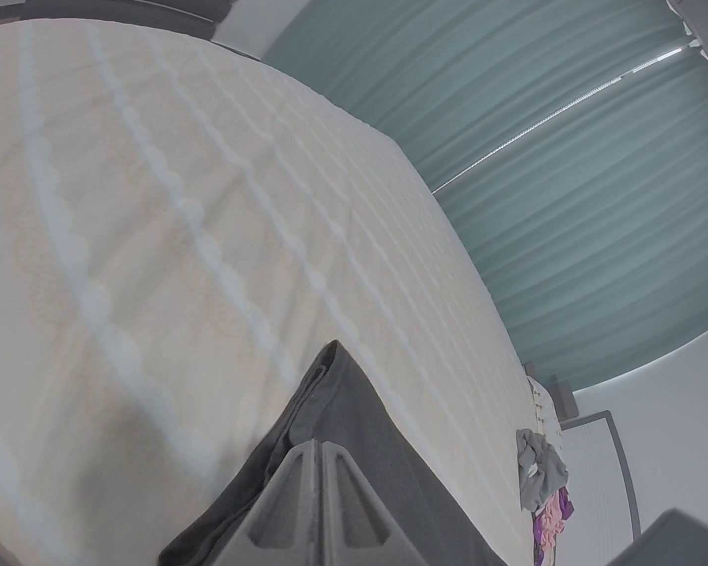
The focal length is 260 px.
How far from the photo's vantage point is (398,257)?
39.3cm

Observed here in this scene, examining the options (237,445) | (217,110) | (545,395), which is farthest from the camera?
(545,395)

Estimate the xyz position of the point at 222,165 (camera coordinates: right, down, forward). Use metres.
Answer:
(-0.105, -0.101, 0.189)

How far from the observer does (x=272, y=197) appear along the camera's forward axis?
0.22 meters

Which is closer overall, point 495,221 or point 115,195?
point 115,195

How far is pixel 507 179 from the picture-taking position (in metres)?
1.30

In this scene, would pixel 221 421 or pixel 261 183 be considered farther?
pixel 261 183

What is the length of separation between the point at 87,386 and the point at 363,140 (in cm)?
76.0

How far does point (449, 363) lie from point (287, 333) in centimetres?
29.3

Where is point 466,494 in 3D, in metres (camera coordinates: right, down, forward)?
(0.155, 0.261, 0.252)

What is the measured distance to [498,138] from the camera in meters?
1.25

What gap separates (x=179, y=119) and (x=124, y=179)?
9.9 centimetres

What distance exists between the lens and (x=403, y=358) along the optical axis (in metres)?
0.27

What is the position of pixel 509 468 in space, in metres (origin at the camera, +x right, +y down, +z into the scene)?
(0.361, 0.392, 0.437)

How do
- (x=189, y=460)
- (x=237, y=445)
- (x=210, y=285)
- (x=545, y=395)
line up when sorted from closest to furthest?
(x=189, y=460)
(x=237, y=445)
(x=210, y=285)
(x=545, y=395)

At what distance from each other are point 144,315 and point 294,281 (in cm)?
11.1

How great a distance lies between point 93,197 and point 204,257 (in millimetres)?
76

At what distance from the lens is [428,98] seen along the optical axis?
1.31 m

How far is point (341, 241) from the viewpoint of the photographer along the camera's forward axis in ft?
0.91

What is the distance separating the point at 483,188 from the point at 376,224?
1.28 m

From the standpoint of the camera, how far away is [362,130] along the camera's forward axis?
77.0 cm

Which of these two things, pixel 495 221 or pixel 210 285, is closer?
pixel 210 285

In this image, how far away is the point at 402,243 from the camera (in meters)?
0.44
